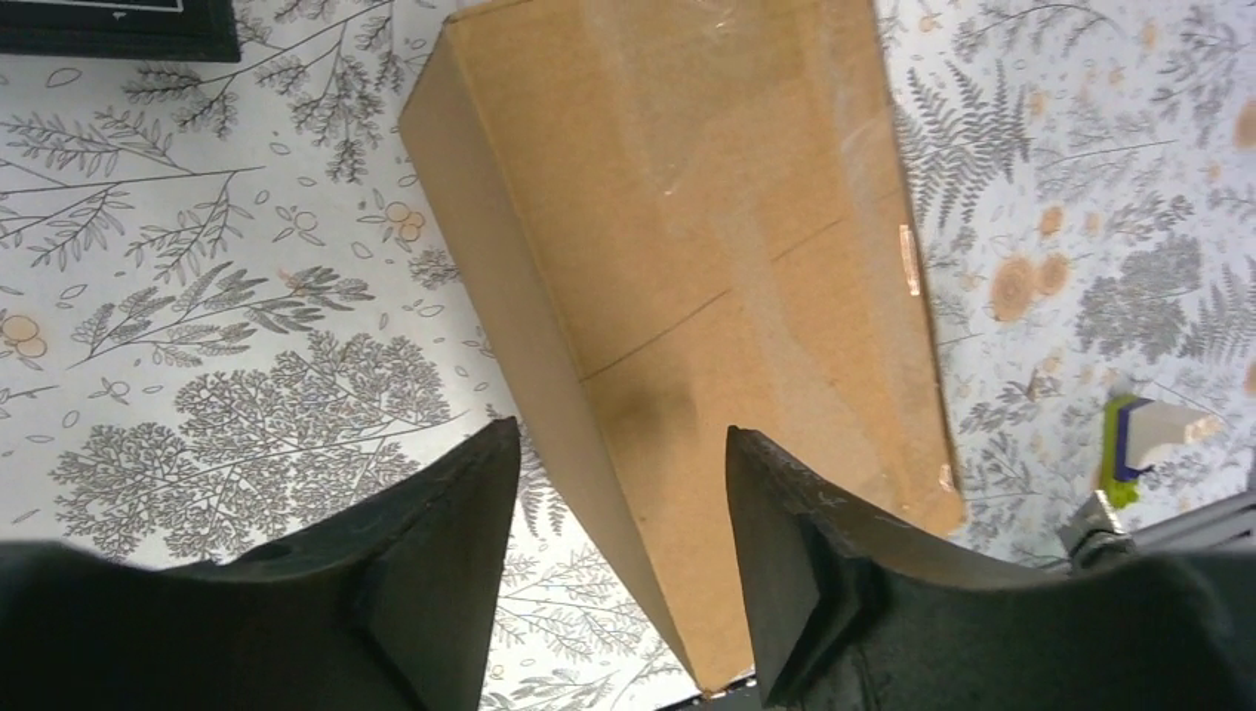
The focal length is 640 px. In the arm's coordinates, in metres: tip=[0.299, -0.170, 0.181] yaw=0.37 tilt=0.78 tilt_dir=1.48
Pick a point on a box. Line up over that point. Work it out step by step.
Box: at (647, 137)
Going straight down, the gripper lands at: (603, 429)
Offset right in the picture ~ 0.011 m
Offset up in the picture ~ 0.070 m
Picture right, in the arm's axes = (cos(yaw), sin(yaw)) = (cos(0.37), sin(0.37)) = (0.932, 0.362)
Picture up, in the arm's axes = (-sin(yaw), cos(yaw)) = (-0.362, 0.932)
Move = offset right * picture right + offset up * picture up = 0.011 * (0.932, 0.362) + 0.070 * (-0.362, 0.932) = (-0.015, 0.069) m
New position = tip + move = (0.299, -0.170) + (-0.015, 0.069) = (0.284, -0.101) m
Length of the move = sqrt((-0.015)**2 + 0.069**2) = 0.071 m
Already lined up (within 0.02 m)? 0.071 >= 0.02, so no
